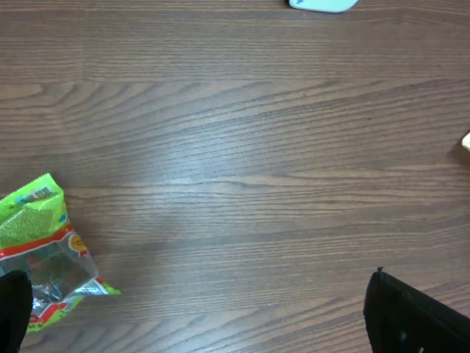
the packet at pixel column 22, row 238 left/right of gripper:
left
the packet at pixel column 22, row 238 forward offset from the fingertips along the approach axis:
18 cm
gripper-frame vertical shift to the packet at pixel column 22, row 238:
12 cm down
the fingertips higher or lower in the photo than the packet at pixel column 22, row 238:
lower
